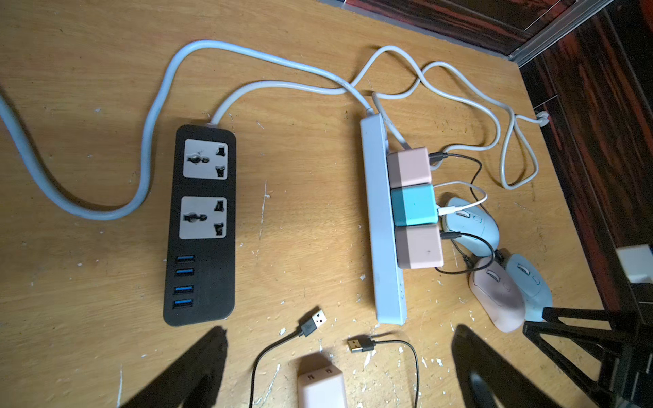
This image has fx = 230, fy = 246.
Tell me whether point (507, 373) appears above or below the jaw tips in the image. below
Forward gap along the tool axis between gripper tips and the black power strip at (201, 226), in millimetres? 96 millimetres
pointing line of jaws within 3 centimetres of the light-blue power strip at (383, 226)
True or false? false
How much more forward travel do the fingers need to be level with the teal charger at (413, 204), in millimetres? 155 millimetres
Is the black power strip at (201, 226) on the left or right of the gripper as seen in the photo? left
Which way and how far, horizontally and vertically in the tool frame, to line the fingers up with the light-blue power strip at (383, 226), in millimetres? right: 52 millimetres / down: 40 millimetres
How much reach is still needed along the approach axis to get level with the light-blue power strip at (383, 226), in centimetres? 14.7 centimetres
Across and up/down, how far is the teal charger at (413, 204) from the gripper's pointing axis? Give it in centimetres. right: 8.3 centimetres / down: 2.0 centimetres
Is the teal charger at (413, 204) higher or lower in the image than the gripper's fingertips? higher
